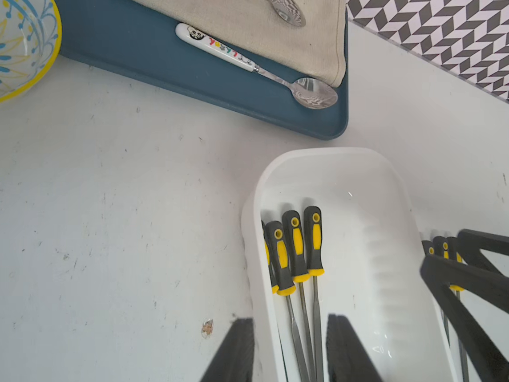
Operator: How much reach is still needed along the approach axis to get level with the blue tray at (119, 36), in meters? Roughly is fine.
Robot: 0.24m
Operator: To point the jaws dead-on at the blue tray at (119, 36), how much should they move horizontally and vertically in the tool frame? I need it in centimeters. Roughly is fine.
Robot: 15cm to the left, 5cm up
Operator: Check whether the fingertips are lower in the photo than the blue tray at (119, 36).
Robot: yes
